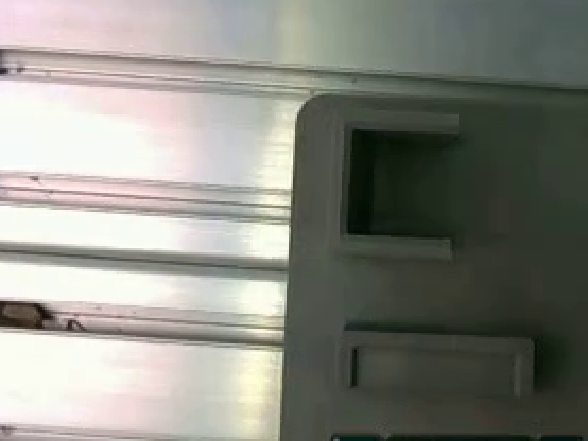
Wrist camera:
<question>So how far away from us is point x=565, y=295 in this picture?</question>
<answer>Along the camera's viewing axis, point x=565, y=295 is 251 millimeters out.</answer>
<question>If I'm looking through this camera, how far away is point x=391, y=276?</question>
<answer>The depth at point x=391, y=276 is 257 millimeters.</answer>
<question>For this image, determine the depth of point x=557, y=136.</question>
<answer>From the look of it, point x=557, y=136 is 251 millimeters from the camera.</answer>
<question>I need to know: is point x=480, y=149 over 600 millimeters from the camera? True or false?</question>
<answer>false</answer>
<question>Tell me how far into the scene point x=482, y=367 sits, measured from the camera.</question>
<answer>Point x=482, y=367 has a depth from the camera of 244 millimeters.</answer>
<question>In this picture, how far from the camera is point x=107, y=429?</question>
<answer>The depth at point x=107, y=429 is 277 millimeters.</answer>
